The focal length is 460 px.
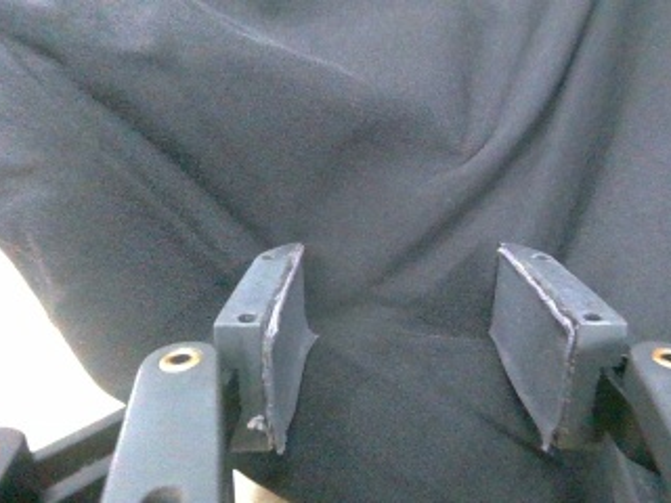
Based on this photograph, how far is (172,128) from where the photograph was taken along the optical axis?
122 millimetres

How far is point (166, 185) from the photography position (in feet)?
0.39

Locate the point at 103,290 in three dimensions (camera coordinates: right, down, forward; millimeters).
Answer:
(-53, 9, 107)

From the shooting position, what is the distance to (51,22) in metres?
0.12

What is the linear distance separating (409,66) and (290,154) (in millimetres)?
49

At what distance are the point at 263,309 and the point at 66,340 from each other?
61 millimetres

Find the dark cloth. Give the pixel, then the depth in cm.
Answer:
[384, 158], 12.6 cm

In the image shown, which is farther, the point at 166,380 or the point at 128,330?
the point at 128,330

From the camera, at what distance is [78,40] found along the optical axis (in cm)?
12.2

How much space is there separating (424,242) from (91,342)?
3.27 inches

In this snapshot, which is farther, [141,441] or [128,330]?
[128,330]

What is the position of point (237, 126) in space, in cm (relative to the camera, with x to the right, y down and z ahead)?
(-2.6, -3.3, 12.3)

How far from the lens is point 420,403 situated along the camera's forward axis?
3.96 inches

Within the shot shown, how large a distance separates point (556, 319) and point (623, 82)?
0.11 m

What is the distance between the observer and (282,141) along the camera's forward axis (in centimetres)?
12.3

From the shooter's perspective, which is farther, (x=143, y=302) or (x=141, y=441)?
(x=143, y=302)

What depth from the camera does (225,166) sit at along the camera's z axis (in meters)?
0.12

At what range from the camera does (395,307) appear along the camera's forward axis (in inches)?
4.48
